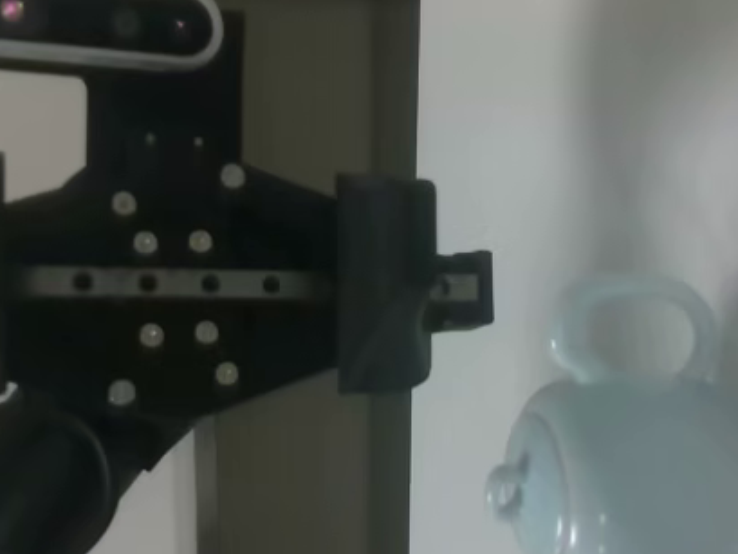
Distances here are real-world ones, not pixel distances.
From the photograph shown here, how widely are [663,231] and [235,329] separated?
0.208m

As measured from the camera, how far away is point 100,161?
0.256m

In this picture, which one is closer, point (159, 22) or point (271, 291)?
point (159, 22)

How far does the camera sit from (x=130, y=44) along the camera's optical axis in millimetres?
236

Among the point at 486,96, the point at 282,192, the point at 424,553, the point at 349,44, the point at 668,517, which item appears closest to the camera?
the point at 282,192

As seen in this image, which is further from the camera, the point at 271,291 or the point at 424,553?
the point at 424,553

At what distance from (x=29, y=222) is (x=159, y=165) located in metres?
0.032

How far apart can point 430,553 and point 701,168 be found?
1.307 ft

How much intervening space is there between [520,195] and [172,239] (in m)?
0.315

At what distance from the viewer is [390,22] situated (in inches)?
46.61

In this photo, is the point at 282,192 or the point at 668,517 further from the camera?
the point at 668,517

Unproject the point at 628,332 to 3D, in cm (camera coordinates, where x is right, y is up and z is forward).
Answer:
(10.3, -2.2, 43.3)

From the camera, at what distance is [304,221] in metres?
0.263

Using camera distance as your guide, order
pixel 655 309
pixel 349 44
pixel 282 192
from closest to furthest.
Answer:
1. pixel 282 192
2. pixel 655 309
3. pixel 349 44

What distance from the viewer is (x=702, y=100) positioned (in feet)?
1.264

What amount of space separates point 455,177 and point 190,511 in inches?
25.55

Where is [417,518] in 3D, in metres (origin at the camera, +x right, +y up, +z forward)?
(0.033, -0.165, 0.740)

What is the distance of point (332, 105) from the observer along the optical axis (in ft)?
3.918

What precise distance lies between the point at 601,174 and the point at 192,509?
0.810 meters

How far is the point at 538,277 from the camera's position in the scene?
529mm

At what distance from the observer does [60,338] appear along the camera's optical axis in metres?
0.255

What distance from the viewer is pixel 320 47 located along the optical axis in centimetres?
117.9

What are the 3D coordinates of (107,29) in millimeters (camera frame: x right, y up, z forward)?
(-54, 51, 235)
